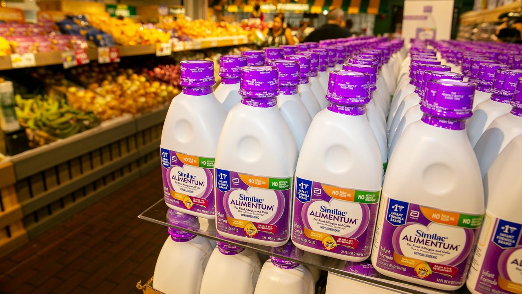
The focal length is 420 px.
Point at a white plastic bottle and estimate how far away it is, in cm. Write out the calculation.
Location: (431, 195)
Edge pixels: (419, 283), (448, 79)
Apparent size = sqrt((448 - 419)^2 + (283 - 79)^2) = 206 px
Real size ≈ 23.0 cm
Depth = focal length * real size / apparent size = 420 * 23.0 / 206 = 46.9 cm
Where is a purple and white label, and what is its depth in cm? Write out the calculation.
Location: (425, 242)
Edge pixels: (375, 230), (470, 252)
Apparent size = sqrt((470 - 375)^2 + (252 - 230)^2) = 98 px
Real size ≈ 11.3 cm
Depth = focal length * real size / apparent size = 420 * 11.3 / 98 = 48.4 cm
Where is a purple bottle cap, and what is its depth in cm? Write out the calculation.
Location: (448, 98)
Edge pixels: (422, 98), (472, 98)
Apparent size = 472 - 422 = 50 px
Real size ≈ 5.2 cm
Depth = focal length * real size / apparent size = 420 * 5.2 / 50 = 43.7 cm
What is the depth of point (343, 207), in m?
0.51
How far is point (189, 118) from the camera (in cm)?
56.5
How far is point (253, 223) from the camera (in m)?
0.55
